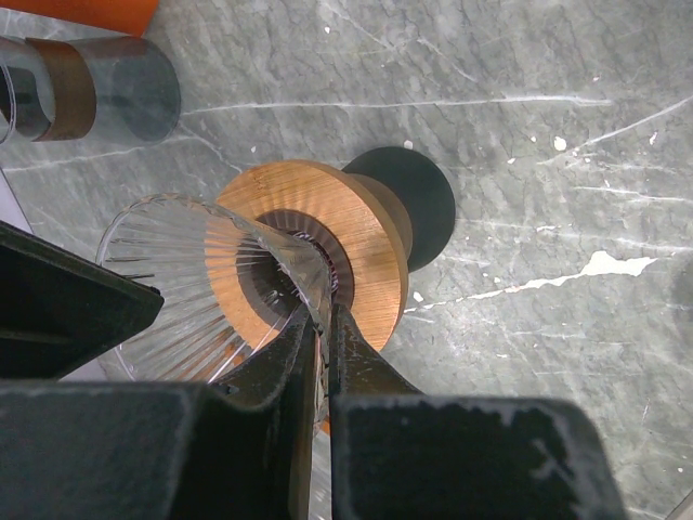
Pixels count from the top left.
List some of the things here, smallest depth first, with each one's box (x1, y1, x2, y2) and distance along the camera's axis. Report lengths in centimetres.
1. wooden coffee dripper stand: [217, 147, 455, 351], 16.3 cm
2. glass jar: [0, 37, 181, 146], 32.2 cm

